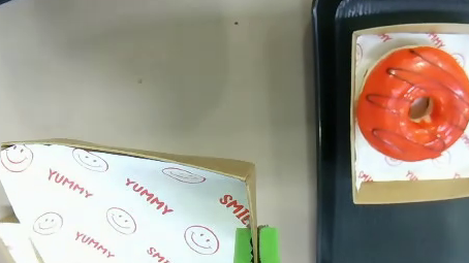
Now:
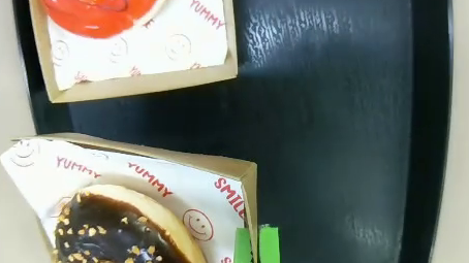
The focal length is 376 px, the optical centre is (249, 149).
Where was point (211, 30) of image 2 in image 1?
[465, 150]
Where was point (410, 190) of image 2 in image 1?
out of view
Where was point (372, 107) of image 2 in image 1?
out of view
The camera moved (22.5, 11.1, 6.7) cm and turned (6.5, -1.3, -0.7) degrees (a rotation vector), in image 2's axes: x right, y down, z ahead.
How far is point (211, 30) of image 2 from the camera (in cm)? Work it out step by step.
In image 1: (465, 150)
Lens distortion: too large to triangulate
Depth: about 22.5 cm
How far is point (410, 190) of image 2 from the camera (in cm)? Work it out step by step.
In image 1: out of view, so can't triangulate
Depth: about 26.0 cm
